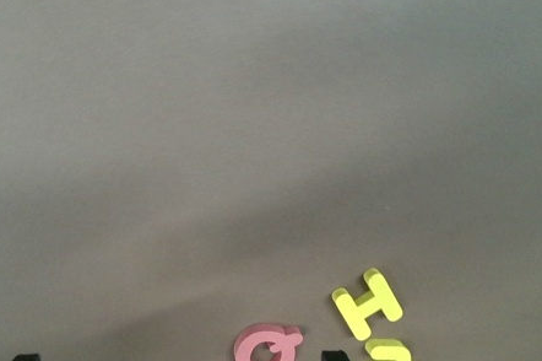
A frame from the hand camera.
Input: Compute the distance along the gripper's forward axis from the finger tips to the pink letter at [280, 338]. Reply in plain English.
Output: The forward offset of the pink letter at [280, 338] from the gripper's fingertips along the tool axis is 8.5 cm.
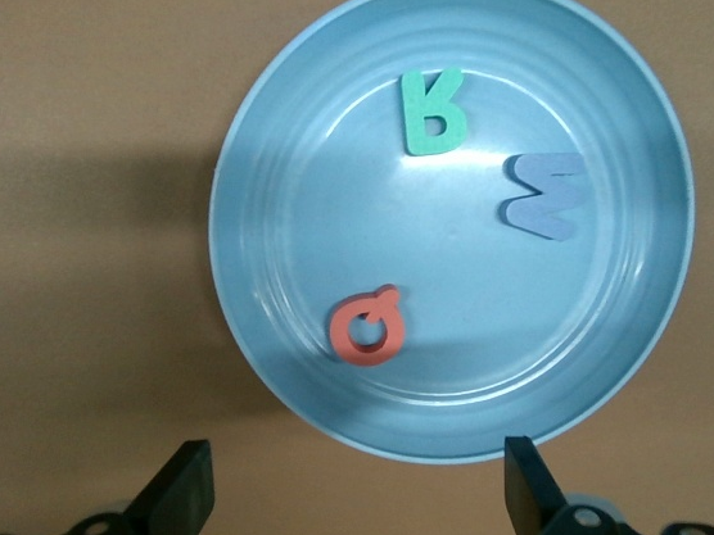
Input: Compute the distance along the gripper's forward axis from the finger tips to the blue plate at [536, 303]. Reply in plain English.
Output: The forward offset of the blue plate at [536, 303] from the gripper's fingertips along the tool axis is 6.5 cm.
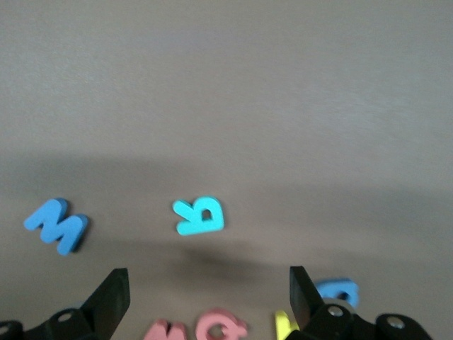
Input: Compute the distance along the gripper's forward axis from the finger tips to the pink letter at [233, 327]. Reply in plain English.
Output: The forward offset of the pink letter at [233, 327] from the gripper's fingertips along the tool axis is 3.8 cm.
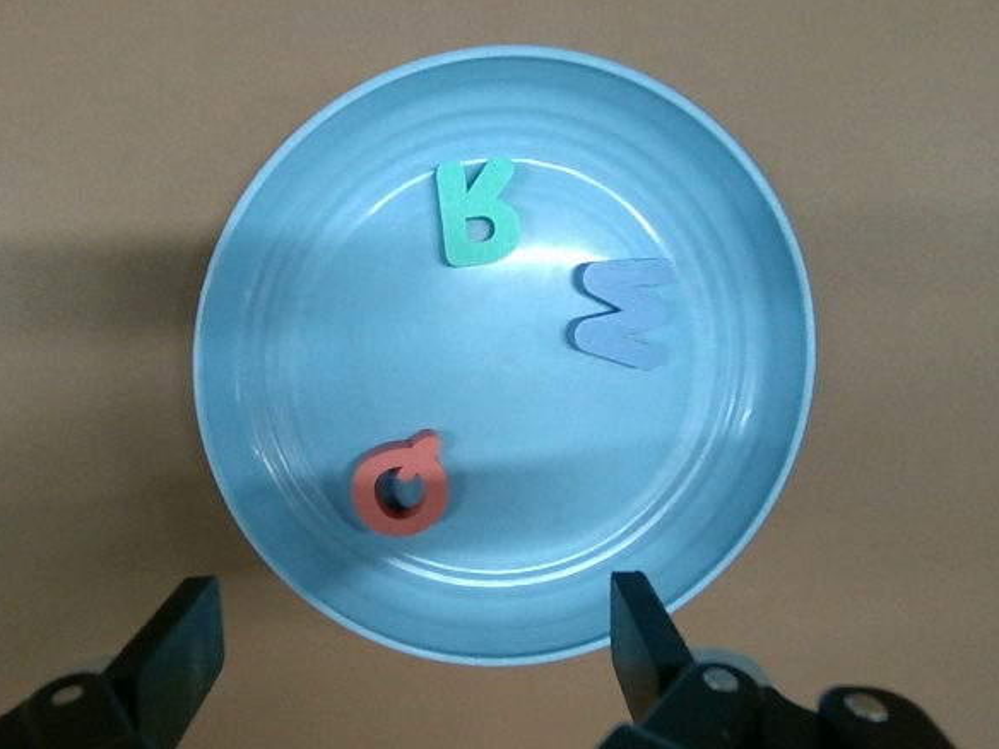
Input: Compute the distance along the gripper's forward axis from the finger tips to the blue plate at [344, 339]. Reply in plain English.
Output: The forward offset of the blue plate at [344, 339] from the gripper's fingertips along the tool axis is 6.1 cm.
